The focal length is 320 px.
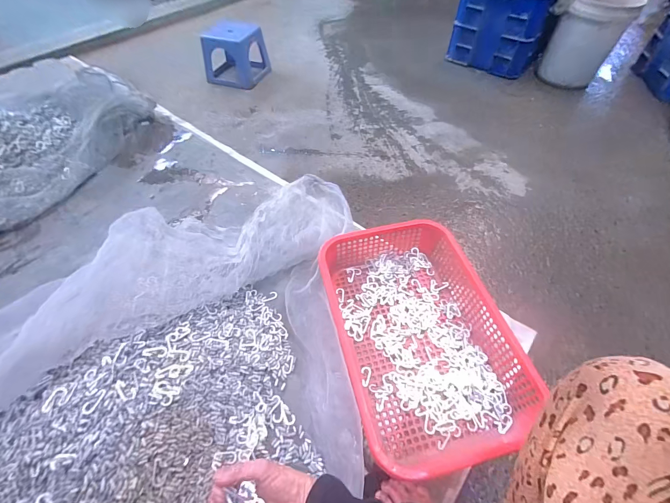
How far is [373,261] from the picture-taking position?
0.786 m

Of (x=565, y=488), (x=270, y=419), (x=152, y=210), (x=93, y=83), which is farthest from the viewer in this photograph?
(x=93, y=83)

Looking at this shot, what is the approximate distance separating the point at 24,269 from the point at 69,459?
1.887 ft

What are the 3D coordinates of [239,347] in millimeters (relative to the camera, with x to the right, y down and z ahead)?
(-187, 188, 631)

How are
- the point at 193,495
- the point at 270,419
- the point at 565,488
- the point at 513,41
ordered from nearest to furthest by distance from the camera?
the point at 565,488 < the point at 193,495 < the point at 270,419 < the point at 513,41

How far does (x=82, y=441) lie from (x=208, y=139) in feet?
3.030

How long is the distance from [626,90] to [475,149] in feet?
3.590

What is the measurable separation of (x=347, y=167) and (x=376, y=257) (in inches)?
22.65

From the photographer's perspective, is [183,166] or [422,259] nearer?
[422,259]

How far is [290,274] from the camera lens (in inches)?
29.48

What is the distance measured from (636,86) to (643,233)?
119.6cm

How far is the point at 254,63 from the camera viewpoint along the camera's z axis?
1.680 meters

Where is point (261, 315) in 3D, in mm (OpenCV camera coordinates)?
(-160, 140, 704)

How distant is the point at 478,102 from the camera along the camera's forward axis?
159.6 cm

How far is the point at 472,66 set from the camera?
5.777ft

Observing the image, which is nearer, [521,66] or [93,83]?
[93,83]

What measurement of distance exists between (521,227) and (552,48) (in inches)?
45.75

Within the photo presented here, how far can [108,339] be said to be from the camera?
0.564 meters

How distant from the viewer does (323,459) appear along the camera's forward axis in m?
0.542

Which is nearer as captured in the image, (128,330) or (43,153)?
(128,330)

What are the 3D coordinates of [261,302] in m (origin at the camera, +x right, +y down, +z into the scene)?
(-0.166, 0.116, 0.731)

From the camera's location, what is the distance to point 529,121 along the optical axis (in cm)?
143.1

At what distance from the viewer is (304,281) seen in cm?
69.4
